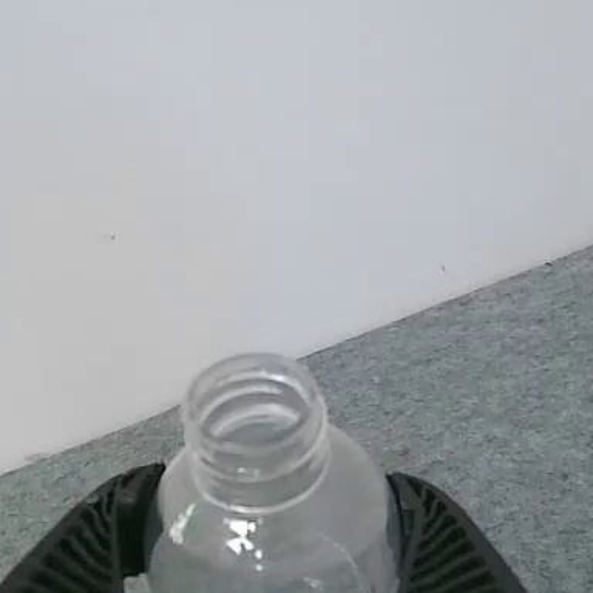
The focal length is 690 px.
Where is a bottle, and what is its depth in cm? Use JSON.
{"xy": [272, 559], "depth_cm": 11.0}
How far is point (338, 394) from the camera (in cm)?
46.9
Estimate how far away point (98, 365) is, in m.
0.479
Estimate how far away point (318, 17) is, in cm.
44.2
